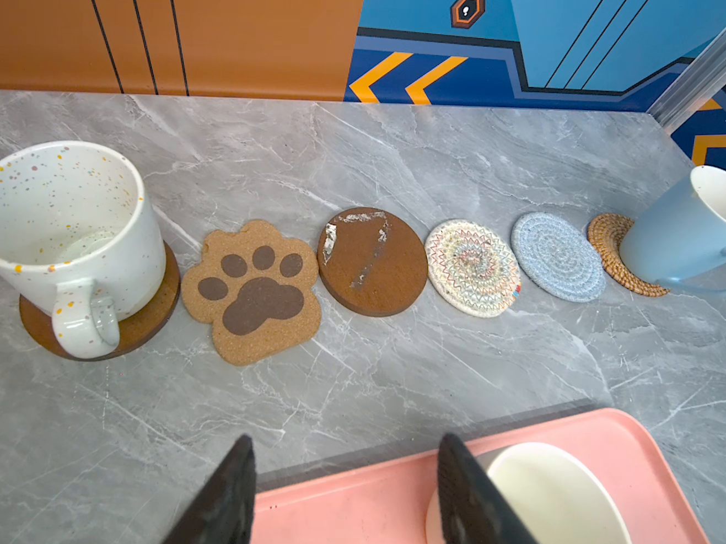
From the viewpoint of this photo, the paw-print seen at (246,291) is 12 inches away.
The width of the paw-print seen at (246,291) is 4 inches.
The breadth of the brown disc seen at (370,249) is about 4 inches.
